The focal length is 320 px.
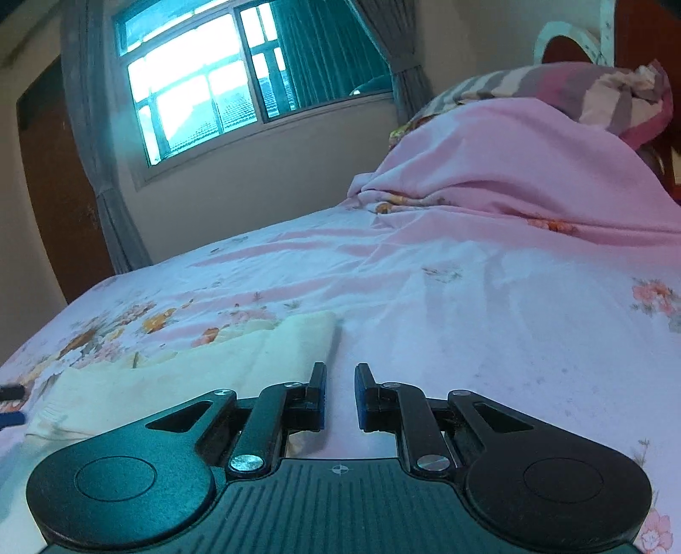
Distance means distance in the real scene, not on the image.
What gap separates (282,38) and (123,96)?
113.9 cm

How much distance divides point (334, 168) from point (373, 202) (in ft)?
3.162

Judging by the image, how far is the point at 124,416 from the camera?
0.245 m

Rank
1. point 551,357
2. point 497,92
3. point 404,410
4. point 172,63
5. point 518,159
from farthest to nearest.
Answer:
1. point 172,63
2. point 497,92
3. point 518,159
4. point 551,357
5. point 404,410

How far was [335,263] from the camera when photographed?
46.5 centimetres

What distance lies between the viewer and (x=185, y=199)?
1616mm

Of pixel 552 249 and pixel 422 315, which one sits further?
pixel 552 249

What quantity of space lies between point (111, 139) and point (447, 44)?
6.776ft

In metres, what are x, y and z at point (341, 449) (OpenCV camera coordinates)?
(0.000, 0.091, 0.171)

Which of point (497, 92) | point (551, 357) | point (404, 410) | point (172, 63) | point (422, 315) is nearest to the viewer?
point (404, 410)

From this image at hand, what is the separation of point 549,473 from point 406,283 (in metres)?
0.301

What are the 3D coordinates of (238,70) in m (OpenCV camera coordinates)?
(-0.599, -1.304, 1.447)

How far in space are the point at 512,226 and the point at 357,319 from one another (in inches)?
9.73

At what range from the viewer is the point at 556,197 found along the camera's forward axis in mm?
338

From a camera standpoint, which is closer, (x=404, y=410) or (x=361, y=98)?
(x=404, y=410)

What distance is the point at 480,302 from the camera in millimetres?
270

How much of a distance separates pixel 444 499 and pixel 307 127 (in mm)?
1708

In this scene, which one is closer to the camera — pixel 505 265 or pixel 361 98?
pixel 505 265

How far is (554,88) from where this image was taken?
1.176 ft

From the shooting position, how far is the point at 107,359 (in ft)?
1.243

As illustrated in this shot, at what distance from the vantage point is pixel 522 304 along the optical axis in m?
0.249

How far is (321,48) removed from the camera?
166.7 cm

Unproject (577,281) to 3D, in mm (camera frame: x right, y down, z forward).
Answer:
(235, -12, 252)
